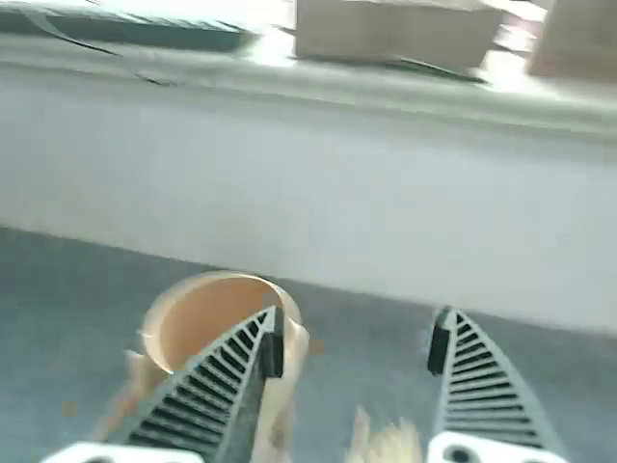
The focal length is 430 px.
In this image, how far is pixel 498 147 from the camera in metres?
0.400

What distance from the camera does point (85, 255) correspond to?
1.869ft

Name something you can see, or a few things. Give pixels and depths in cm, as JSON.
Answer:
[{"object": "top cup", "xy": [208, 313], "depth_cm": 25.6}]

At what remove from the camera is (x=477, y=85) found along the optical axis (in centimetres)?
36.0

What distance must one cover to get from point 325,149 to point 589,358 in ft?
1.162

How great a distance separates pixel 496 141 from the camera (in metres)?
0.398

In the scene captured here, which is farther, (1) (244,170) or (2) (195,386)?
(1) (244,170)

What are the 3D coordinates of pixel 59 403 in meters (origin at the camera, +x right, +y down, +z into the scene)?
(-0.233, 0.153, 0.389)

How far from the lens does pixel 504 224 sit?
1.456ft

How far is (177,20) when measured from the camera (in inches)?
16.08

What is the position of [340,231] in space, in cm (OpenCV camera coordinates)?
(2.3, -0.1, 49.8)

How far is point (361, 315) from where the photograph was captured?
49.9cm

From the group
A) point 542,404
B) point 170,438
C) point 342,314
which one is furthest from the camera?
point 342,314

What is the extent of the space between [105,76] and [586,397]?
58.3 cm

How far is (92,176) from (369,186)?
1.137 feet

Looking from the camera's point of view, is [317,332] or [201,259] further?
[201,259]

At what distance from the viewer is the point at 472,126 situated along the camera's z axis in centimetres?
39.5

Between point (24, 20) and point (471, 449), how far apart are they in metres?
0.547
